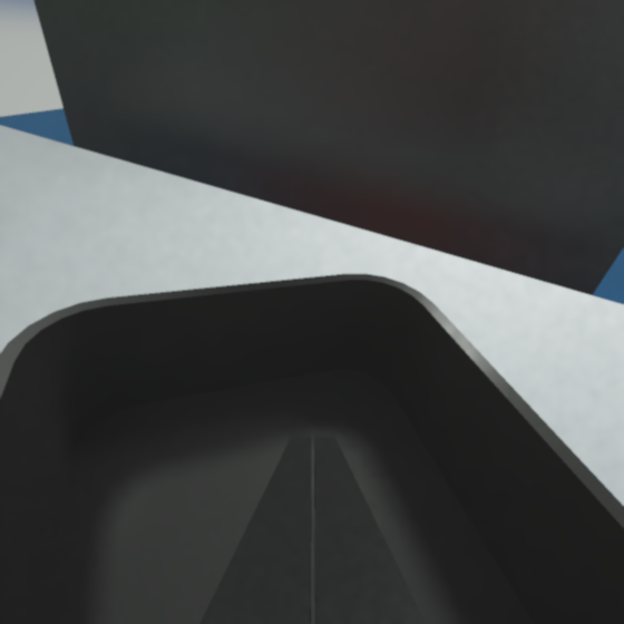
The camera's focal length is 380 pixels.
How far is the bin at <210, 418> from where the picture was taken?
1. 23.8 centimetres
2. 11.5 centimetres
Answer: 1
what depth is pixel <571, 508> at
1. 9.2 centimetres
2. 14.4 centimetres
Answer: 2
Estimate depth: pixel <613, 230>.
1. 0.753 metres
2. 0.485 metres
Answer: 2
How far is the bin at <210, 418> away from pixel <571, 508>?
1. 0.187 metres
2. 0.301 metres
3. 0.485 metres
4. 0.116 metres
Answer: 1
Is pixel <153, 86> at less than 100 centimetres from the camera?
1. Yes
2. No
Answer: 1
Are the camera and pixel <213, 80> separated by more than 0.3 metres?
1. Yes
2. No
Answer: 1
